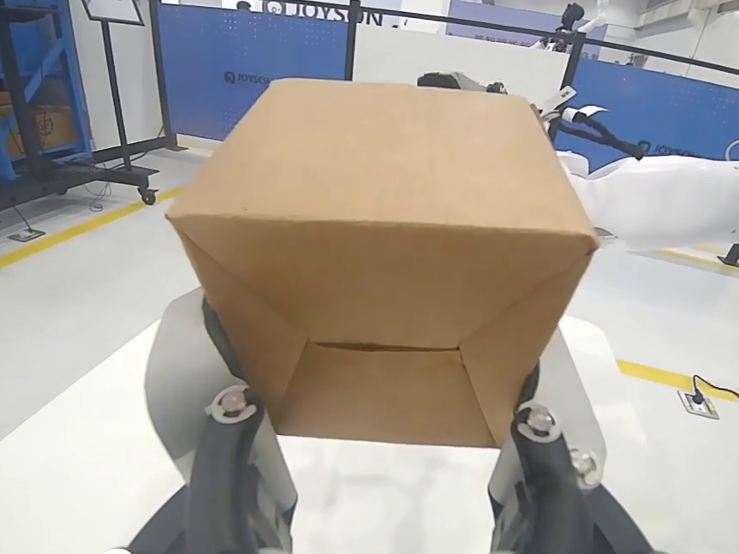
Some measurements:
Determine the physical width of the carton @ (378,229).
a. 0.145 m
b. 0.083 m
b

